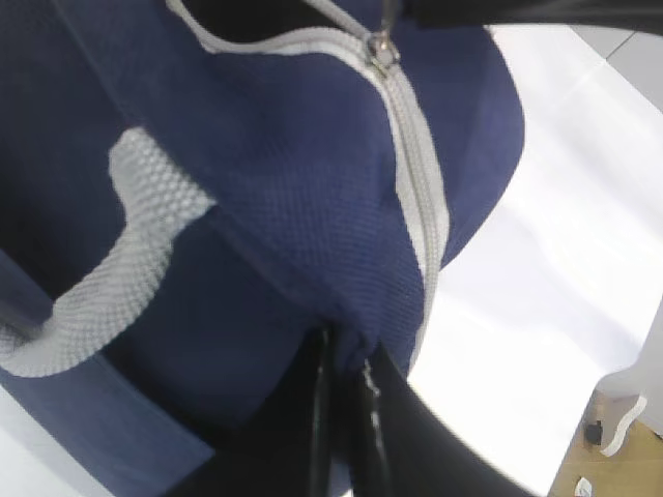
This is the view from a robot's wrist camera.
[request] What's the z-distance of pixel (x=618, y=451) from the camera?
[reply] About 164.2 centimeters from the camera.
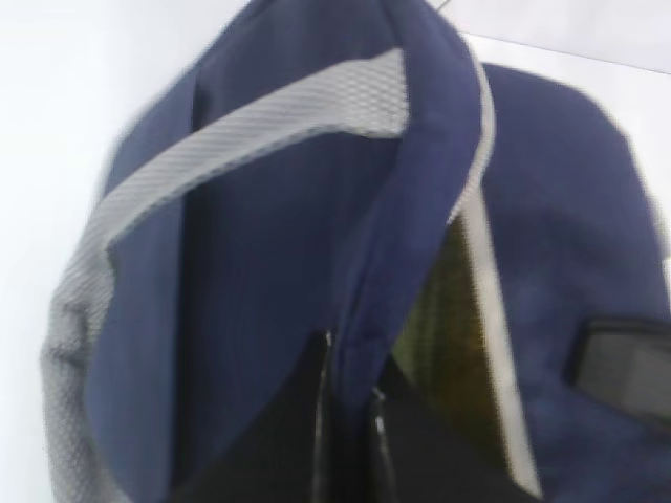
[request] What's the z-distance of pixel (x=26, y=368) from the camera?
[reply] About 27.1 centimeters from the camera.
